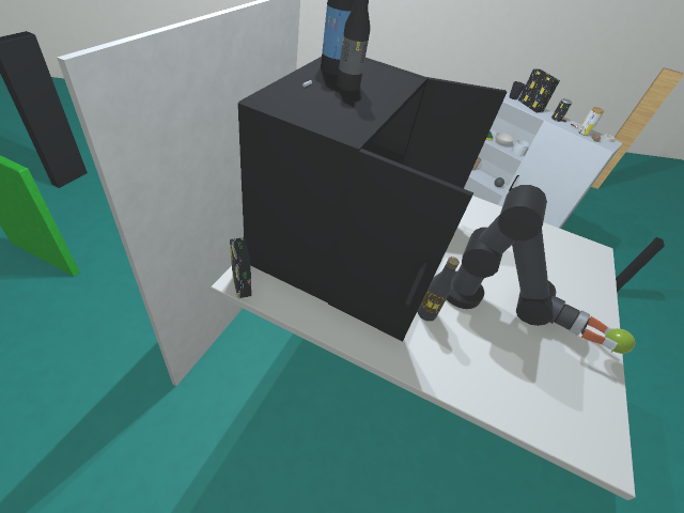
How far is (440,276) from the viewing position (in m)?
1.046

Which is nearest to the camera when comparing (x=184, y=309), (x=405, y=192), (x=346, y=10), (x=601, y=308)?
(x=405, y=192)

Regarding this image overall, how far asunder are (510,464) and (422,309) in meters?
1.177

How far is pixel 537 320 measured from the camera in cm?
118.1

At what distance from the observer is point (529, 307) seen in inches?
45.85

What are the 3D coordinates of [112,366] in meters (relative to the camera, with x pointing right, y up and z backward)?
(-1.089, -0.520, -1.846)

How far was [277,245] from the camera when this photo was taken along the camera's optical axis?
42.68 inches

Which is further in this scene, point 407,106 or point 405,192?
point 407,106

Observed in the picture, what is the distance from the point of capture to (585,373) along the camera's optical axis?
110.6 centimetres

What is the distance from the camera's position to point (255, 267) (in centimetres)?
119.6

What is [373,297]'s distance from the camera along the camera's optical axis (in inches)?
40.52

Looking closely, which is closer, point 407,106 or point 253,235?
point 253,235

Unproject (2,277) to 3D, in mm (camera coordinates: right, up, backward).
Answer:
(-1827, -112, -2092)

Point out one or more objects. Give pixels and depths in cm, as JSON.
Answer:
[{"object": "bottle", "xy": [438, 291], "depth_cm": 105.8}, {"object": "box", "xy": [241, 267], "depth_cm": 102.2}]

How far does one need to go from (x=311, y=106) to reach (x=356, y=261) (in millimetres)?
380

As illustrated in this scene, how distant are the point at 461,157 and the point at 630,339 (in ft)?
2.349

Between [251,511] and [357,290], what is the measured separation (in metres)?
1.107

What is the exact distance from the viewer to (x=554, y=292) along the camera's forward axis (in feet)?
3.909
